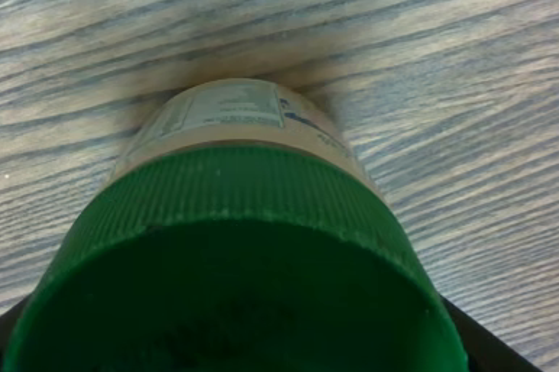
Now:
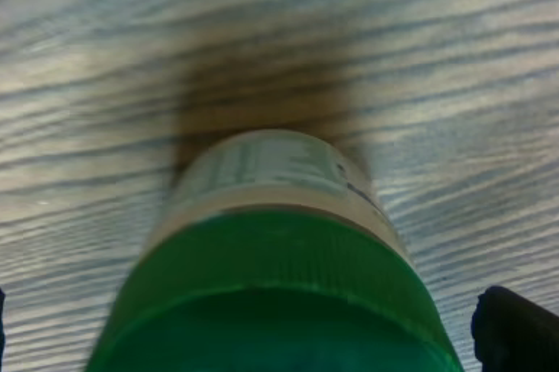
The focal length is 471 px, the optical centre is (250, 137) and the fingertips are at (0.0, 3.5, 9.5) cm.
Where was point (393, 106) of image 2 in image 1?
[360, 52]
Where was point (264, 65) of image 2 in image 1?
[226, 16]
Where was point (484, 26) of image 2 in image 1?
out of view
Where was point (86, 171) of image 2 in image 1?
[50, 139]
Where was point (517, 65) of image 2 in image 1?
[481, 3]
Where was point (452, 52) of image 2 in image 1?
out of view
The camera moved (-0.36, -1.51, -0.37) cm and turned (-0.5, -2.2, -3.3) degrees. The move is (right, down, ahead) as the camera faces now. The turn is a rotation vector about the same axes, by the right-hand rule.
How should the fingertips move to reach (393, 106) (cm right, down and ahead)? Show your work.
Match in image 1: (360, 52)
Lens distortion: small
Without the rotation = (360, 52) rotated by (0.5, 2.2, 3.3) degrees = (384, 54)
Shift in y = 54 - 106 = -52 px
Pixels from centre = 54 - 137 = -83 px
Depth = (focal length * move down - pixels from centre * move ahead) / shift = (471 * (-1.51) - (-83) * (-0.37)) / (-52) = (-711.21 - 30.71) / (-52) = -741.92 / (-52) = 14.3 cm
Right of the camera = (x - centre x) * depth / focal length = (393 - 250) * 14.3 / 471 = 4.3 cm
Down from the camera = (y - centre y) * depth / focal length = (106 - 137) * 14.3 / 471 = -0.9 cm
Offset = (right, down, depth) - fingertips = (4.3, -0.9, 14.3) - (0.0, 3.5, 9.5) = (4.3, -4.4, 4.8) cm
Between the fingers? no
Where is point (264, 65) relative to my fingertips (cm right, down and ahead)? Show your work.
Match in image 1: (226, 16)
Lens distortion: small
Without the rotation = (226, 16) rotated by (0.5, 2.2, 3.3) degrees = (251, 11)
Shift in y = 11 - 65 = -54 px
Pixels from centre = 11 - 137 = -126 px
Depth = (focal length * move down - pixels from centre * move ahead) / shift = (471 * (-1.51) - (-126) * (-0.37)) / (-54) = (-711.21 - 46.62) / (-54) = -757.83 / (-54) = 14.0 cm
Right of the camera = (x - centre x) * depth / focal length = (264 - 250) * 14.0 / 471 = 0.4 cm
Down from the camera = (y - centre y) * depth / focal length = (65 - 137) * 14.0 / 471 = -2.1 cm
Offset = (right, down, depth) - fingertips = (0.4, -2.1, 14.0) - (0.0, 3.5, 9.5) = (0.4, -5.6, 4.5) cm
Between the fingers? no
